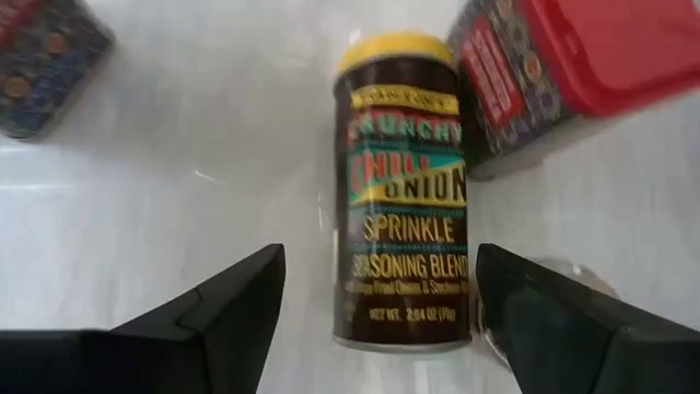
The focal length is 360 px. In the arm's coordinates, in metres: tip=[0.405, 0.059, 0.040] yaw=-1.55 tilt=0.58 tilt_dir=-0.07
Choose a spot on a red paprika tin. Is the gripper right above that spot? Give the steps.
Red paprika tin: pixel (552, 76)
Going straight down, the gripper lands at: (385, 261)
Offset right in the picture ≈ 0.044 m
Offset up in the picture ≈ 0.049 m
Picture right, in the arm's axes = (cos(yaw), sin(yaw)) = (cos(-1.55), sin(-1.55)) = (0.021, -1.000)
Picture up, in the arm's axes = (-sin(yaw), cos(yaw)) = (1.000, 0.021)
Move = offset right × picture right + offset up × picture up = 0.044 × (0.021, -1.000) + 0.049 × (1.000, 0.021) = (0.050, -0.043) m
Goal = tip + move = (0.405, 0.059) + (0.050, -0.043) = (0.455, 0.016) m
Length of the move = √(0.050² + (-0.043)²) = 0.066 m
Lined up (within 0.02 m)? 0.066 ≥ 0.02, so no
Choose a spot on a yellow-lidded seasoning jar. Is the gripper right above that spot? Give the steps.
Yellow-lidded seasoning jar: pixel (403, 192)
Going straight down, the gripper lands at: (385, 261)
Offset right in the picture ≈ 0.005 m
Offset up in the picture ≈ 0.022 m
Picture right, in the arm's axes = (cos(yaw), sin(yaw)) = (cos(-1.55), sin(-1.55)) = (0.021, -1.000)
Picture up, in the arm's axes = (-sin(yaw), cos(yaw)) = (1.000, 0.021)
Move = offset right × picture right + offset up × picture up = 0.005 × (0.021, -1.000) + 0.022 × (1.000, 0.021) = (0.022, -0.005) m
Goal = tip + move = (0.405, 0.059) + (0.022, -0.005) = (0.427, 0.054) m
Length of the move = √(0.022² + (-0.005)²) = 0.023 m
Lined up (within 0.02 m)? 0.023 ≥ 0.02, so no
